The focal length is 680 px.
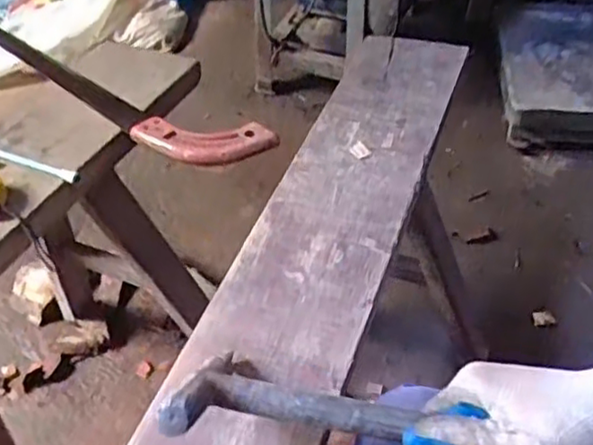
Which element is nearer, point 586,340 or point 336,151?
point 336,151

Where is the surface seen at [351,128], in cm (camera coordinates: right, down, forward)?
(6.0, -10.2, 74.2)

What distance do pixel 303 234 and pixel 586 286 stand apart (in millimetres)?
658

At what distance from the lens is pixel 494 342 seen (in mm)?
1082

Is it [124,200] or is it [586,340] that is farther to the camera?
[586,340]

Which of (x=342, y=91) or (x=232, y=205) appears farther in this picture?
(x=232, y=205)

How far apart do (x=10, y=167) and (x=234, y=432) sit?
402mm

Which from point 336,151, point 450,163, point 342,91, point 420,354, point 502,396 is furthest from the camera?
point 450,163

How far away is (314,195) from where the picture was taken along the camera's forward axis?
665 mm

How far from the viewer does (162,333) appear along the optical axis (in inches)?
45.65

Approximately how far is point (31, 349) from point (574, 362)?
910 mm

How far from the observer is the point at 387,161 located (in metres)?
0.694

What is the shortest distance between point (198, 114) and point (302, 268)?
966 millimetres

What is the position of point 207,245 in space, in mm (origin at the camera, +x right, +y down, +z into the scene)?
(-171, 45, 1323)

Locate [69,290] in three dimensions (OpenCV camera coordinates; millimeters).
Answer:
(-347, 104, 1055)

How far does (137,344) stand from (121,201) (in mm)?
409

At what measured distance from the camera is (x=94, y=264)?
97.4 centimetres

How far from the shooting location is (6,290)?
1.255 metres

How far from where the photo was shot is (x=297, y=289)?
22.93 inches

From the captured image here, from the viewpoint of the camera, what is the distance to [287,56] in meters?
1.511

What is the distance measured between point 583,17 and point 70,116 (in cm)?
121.1

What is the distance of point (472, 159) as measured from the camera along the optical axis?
1311mm

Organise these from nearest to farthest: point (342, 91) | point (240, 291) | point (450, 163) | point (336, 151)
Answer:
point (240, 291) < point (336, 151) < point (342, 91) < point (450, 163)
